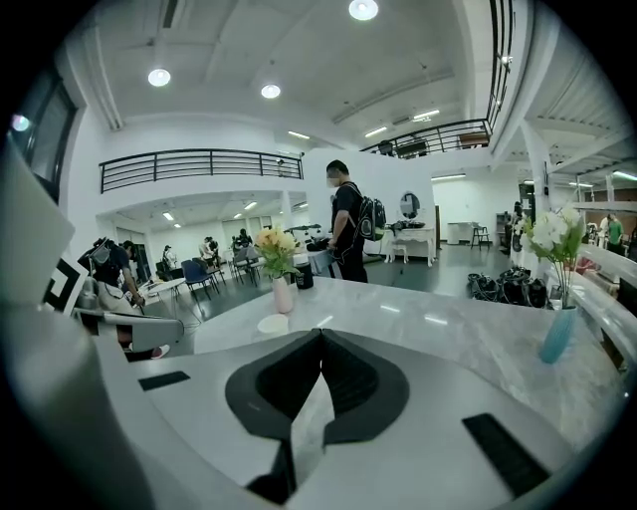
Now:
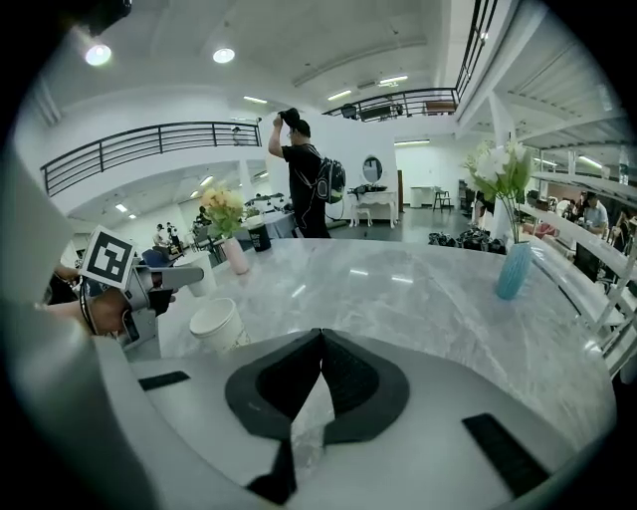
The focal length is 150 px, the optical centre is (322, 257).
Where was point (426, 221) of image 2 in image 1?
[464, 259]
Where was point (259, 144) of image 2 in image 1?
[301, 177]
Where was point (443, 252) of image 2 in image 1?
[488, 308]
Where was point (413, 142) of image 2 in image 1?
[449, 177]
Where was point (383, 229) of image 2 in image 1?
[420, 267]
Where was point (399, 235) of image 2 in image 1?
[436, 274]
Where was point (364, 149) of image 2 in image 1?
[401, 185]
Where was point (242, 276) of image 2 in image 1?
[285, 315]
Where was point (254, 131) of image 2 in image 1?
[297, 165]
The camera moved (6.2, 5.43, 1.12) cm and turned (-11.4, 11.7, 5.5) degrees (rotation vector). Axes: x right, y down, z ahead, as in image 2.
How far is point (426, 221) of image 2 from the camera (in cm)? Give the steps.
Match in image 1: (464, 259)
Lens distortion: too large to triangulate
Estimated depth ≈ 306.9 cm
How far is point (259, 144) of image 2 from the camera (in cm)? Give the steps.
Match in image 1: (301, 177)
Lens distortion: too large to triangulate
Estimated depth ≈ 399.2 cm
